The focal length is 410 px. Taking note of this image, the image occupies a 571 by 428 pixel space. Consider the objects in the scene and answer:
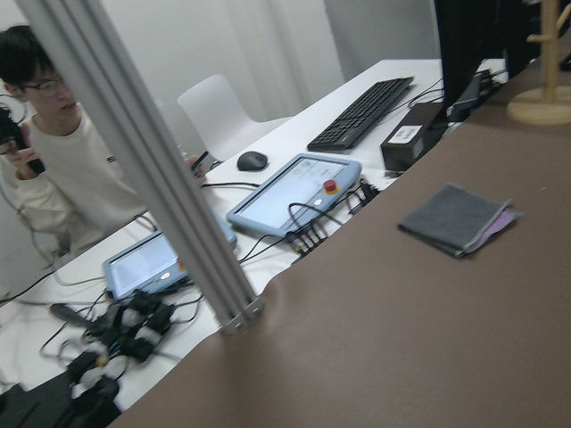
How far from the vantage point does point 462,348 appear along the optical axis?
1.516 feet

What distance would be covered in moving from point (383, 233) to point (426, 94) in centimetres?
76.3

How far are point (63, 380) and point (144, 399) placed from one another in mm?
146

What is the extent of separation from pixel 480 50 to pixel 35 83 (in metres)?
1.04

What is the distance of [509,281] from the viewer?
20.26 inches

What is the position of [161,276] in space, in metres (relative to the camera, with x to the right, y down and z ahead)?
(-0.261, 0.126, 0.867)

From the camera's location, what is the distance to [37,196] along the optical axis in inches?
44.05

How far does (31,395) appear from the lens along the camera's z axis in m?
0.58

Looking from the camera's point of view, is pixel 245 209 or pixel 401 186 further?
pixel 245 209

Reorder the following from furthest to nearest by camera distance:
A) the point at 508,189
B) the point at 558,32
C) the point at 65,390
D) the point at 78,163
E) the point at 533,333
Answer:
the point at 78,163 → the point at 558,32 → the point at 508,189 → the point at 65,390 → the point at 533,333

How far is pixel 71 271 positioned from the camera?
1073 millimetres

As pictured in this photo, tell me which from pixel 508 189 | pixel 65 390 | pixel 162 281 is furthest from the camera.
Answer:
pixel 162 281

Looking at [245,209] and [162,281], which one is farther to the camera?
[245,209]

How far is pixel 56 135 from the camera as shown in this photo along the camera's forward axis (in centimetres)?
110.1

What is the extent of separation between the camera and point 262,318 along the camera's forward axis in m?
0.59

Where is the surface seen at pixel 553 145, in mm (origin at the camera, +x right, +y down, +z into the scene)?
(461, -122, 712)

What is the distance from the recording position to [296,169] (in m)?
1.08

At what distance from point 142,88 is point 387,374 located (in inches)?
15.88

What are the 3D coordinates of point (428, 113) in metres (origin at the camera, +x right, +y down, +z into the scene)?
(0.353, -0.254, 1.026)

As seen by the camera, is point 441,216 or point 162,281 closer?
point 441,216

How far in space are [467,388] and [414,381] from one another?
52 millimetres

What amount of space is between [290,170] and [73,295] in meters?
0.61

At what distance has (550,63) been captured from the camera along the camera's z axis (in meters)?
0.74
